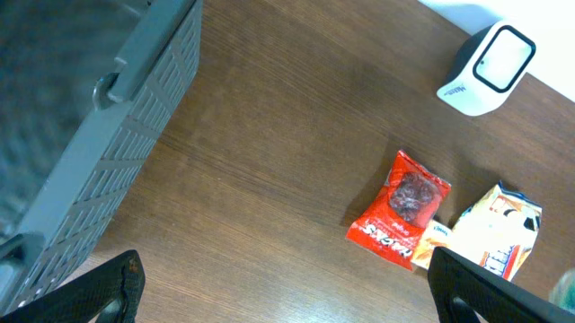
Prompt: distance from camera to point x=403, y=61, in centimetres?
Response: Around 50.1 centimetres.

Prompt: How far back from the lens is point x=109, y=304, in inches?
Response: Around 3.1 inches.

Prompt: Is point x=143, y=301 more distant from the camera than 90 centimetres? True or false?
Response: False.

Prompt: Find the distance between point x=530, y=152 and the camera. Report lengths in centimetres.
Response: Around 54.7 centimetres.

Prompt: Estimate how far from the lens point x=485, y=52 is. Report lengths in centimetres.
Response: Around 44.3 centimetres.

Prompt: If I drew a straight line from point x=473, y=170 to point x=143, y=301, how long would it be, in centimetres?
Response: Around 57.5 centimetres.

